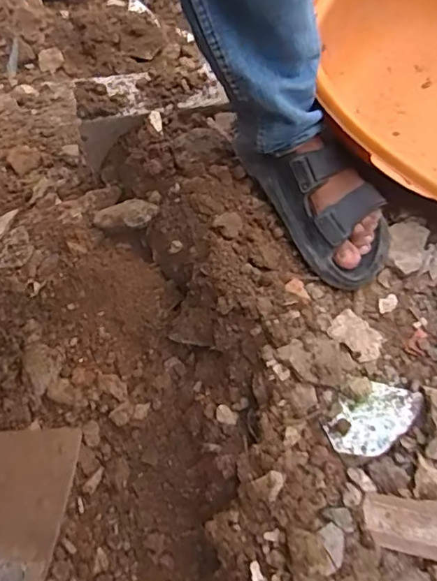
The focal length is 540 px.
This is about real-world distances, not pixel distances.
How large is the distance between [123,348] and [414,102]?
0.525m

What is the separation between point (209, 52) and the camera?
53.6 centimetres

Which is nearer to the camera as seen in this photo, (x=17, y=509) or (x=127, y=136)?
(x=17, y=509)

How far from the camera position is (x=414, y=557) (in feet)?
1.649

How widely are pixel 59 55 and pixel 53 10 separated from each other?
239mm

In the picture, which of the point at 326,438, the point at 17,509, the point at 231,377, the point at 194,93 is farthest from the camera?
the point at 194,93

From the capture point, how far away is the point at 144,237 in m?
0.757

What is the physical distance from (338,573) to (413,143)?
518 millimetres

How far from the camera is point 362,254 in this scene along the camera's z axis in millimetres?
642

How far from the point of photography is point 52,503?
0.495 metres

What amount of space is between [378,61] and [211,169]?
30.2cm

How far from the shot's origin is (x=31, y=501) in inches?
19.63

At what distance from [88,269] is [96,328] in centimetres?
8.2

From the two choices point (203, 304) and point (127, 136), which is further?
point (127, 136)

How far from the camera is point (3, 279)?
70.9cm

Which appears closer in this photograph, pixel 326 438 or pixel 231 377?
pixel 326 438

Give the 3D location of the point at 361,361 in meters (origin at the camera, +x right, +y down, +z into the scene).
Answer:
(0.152, 0.075, 0.589)

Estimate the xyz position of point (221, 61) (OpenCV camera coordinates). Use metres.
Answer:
(0.003, -0.232, 0.541)

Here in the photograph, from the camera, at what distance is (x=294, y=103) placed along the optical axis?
1.887 ft

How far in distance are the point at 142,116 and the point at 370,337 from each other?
0.439 m

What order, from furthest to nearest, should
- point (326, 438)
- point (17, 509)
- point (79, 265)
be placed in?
point (79, 265) → point (326, 438) → point (17, 509)

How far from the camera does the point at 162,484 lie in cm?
65.6

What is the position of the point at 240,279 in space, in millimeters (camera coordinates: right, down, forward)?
(25, -13, 611)
